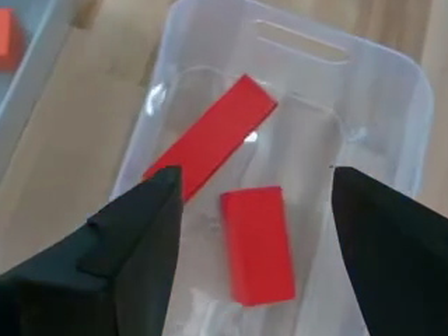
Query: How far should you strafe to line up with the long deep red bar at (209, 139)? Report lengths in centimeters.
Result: Left 2.0 cm
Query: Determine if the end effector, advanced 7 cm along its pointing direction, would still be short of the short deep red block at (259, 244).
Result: Yes
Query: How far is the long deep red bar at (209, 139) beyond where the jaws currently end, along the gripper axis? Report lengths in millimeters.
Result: 150 mm
